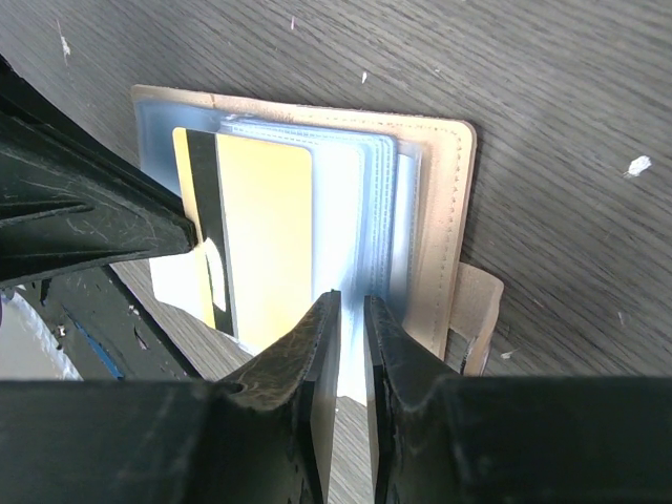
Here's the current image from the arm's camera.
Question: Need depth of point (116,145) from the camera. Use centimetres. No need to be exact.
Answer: 24

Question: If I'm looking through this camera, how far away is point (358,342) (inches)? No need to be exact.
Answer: 6

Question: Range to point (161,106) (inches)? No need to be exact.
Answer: 7

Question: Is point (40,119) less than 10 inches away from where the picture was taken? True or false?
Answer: True.

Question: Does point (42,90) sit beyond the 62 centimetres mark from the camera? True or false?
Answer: False.

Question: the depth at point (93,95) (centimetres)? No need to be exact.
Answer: 24

